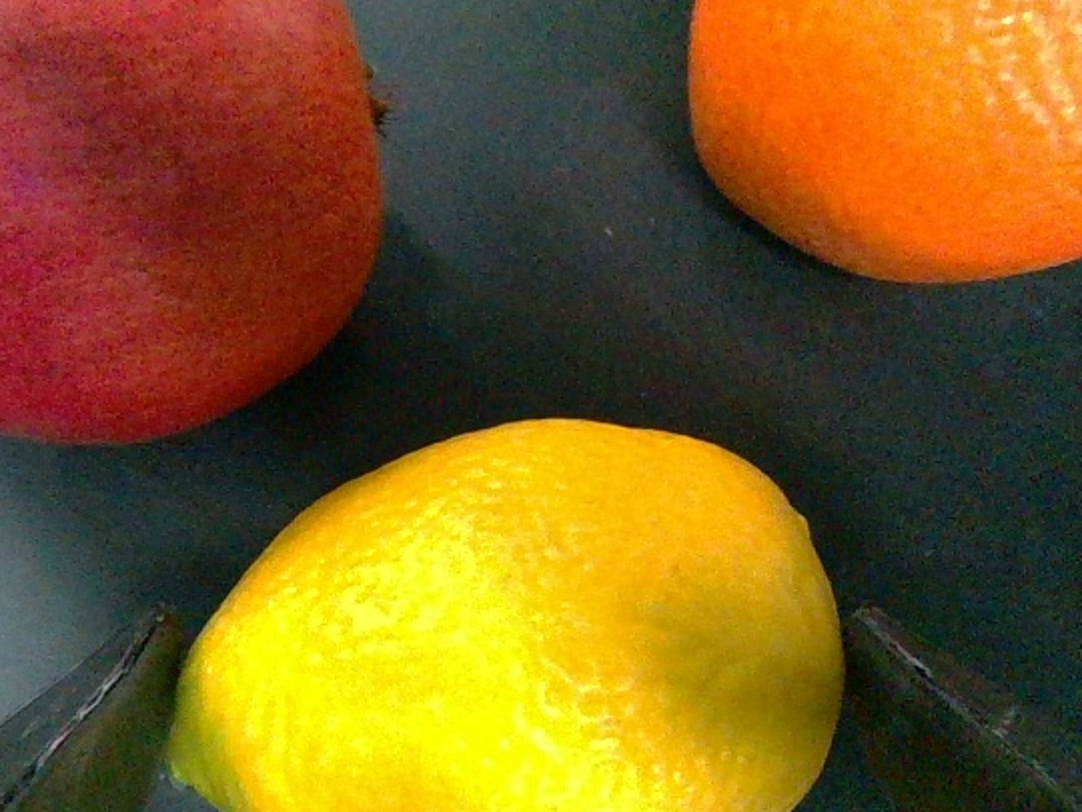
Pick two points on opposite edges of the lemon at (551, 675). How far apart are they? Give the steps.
Physical size: about 7.7 cm
Edges: (181, 675), (842, 675)
Size in the image = 842 - 181 = 661 px
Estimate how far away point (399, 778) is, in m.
0.078
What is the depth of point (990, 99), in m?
0.090
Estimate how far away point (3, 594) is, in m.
0.125
